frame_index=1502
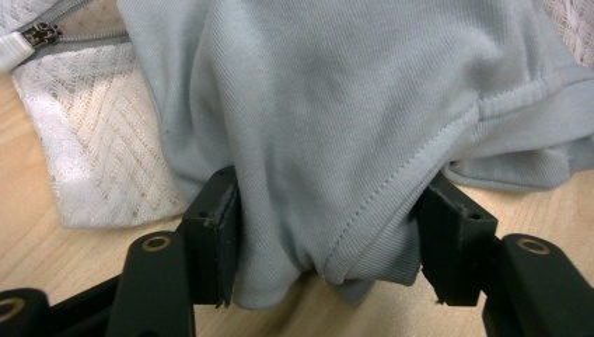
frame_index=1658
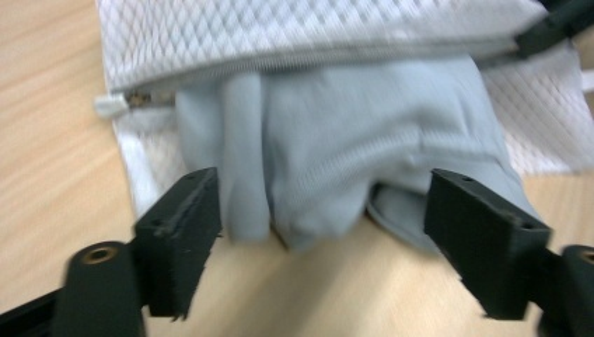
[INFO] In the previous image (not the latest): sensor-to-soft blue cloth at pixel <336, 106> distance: 7.6 centimetres
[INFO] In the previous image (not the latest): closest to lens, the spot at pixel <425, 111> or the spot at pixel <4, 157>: the spot at pixel <425, 111>
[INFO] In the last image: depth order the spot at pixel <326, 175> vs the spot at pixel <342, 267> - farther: the spot at pixel <342, 267>
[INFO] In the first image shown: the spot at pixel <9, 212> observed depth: 10.6 centimetres
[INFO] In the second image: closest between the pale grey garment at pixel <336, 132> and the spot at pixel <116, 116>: the pale grey garment at pixel <336, 132>
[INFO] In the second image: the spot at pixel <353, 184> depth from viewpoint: 12.5 centimetres
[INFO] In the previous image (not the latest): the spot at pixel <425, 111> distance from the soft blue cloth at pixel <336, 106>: 2.2 centimetres
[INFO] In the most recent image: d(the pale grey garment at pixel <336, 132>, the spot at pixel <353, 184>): 2.2 centimetres
